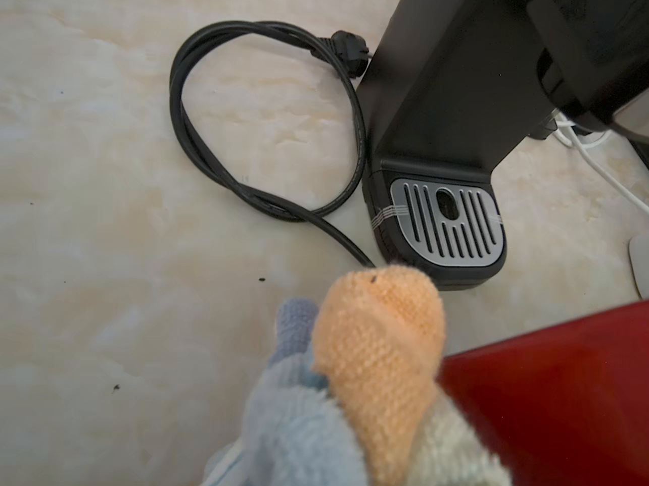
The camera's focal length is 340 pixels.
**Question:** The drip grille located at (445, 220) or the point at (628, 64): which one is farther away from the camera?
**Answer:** drip grille located at (445, 220)

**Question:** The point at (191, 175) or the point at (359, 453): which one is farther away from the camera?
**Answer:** point at (191, 175)

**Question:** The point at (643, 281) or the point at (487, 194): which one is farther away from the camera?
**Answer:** point at (643, 281)

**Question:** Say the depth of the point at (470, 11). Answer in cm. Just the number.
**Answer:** 16.4

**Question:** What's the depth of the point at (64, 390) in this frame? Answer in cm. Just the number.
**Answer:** 17.5

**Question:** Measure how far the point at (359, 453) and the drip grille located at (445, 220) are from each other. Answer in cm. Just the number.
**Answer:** 22.0

